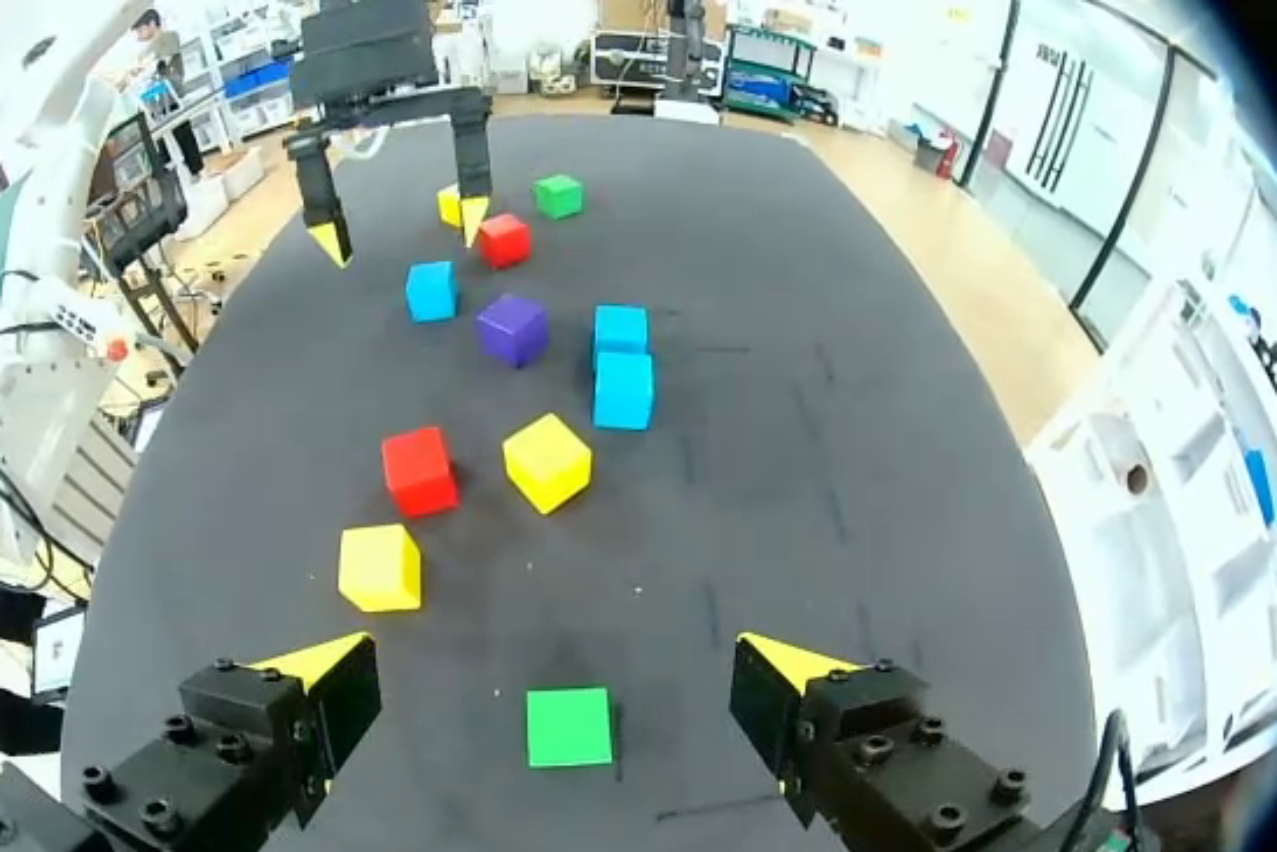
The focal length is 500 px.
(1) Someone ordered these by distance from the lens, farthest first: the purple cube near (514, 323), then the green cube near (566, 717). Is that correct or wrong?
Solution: Correct.
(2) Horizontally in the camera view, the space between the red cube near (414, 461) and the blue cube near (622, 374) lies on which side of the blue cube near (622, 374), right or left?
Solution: Left.
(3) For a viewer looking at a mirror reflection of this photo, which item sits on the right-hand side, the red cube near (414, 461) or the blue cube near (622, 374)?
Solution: The red cube.
